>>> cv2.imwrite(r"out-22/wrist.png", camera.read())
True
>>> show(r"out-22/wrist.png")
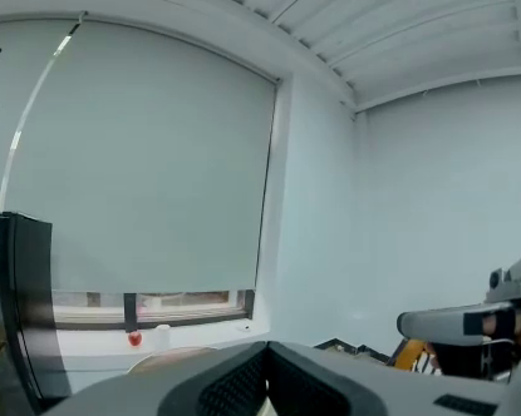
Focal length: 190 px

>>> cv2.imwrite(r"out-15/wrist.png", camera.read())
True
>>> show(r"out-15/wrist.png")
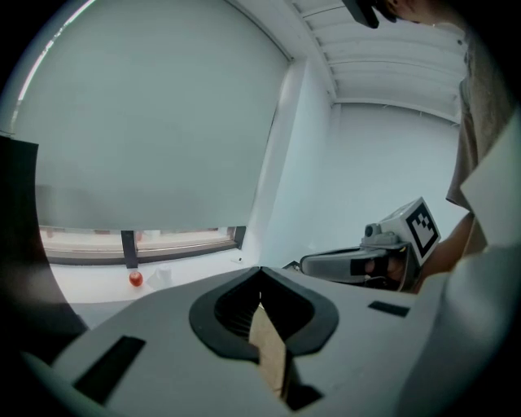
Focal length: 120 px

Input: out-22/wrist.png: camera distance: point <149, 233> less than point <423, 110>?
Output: Yes.
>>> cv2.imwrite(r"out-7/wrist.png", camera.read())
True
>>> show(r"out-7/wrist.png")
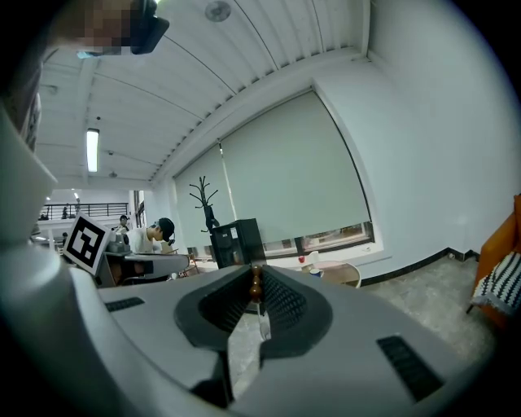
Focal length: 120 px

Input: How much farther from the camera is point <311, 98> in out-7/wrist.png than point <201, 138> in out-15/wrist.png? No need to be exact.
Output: 0.7 metres.
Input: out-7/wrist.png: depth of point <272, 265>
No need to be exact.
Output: 1.6 metres.
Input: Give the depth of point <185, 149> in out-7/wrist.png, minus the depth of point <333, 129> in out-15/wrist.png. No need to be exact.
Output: 0.5 metres.
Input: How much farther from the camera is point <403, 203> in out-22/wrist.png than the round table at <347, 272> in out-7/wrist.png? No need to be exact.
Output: 0.8 metres.
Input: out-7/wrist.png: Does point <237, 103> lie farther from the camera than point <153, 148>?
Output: No.
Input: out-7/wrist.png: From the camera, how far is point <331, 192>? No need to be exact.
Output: 1.3 metres.
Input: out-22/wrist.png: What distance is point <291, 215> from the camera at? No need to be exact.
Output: 1.4 metres.
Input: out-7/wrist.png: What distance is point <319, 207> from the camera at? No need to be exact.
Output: 1.4 metres.
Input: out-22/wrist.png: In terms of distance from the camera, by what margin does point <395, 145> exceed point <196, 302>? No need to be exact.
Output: 0.4 metres.
